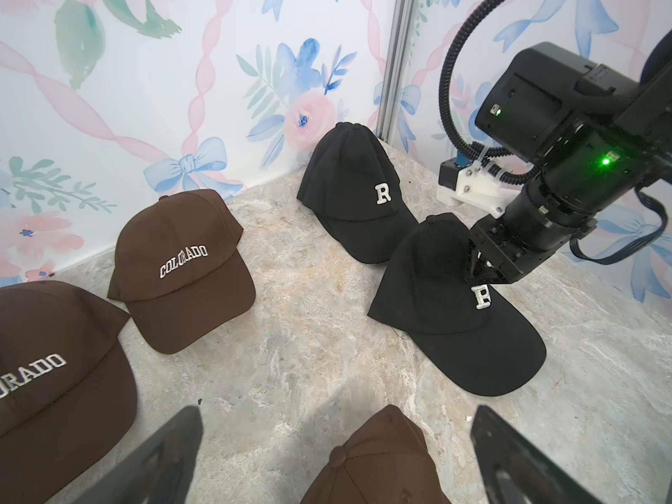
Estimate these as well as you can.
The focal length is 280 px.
The estimated distance from the brown cap near (376,463) to the spot at pixel (522,334) is twenty-eight centimetres.
The estimated distance from the spot at pixel (649,321) to the spot at pixel (296,43) is seventy-four centimetres.
The estimated distance from the spot at pixel (297,260) to the spot at pixel (37,146) is thirty-seven centimetres.
The estimated distance from the spot at pixel (275,301) to the spot at pixel (93,238) is thirty-three centimetres.
